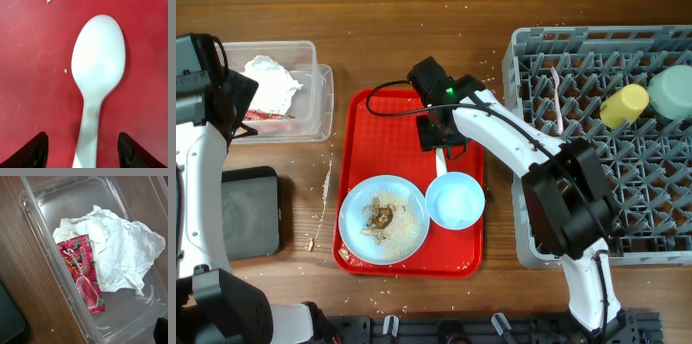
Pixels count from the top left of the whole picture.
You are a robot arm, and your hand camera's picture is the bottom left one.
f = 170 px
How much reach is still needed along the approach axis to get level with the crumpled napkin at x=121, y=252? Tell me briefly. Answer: 21.6 cm forward.
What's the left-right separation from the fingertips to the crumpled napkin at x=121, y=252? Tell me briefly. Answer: 8.4 cm right, more or less.
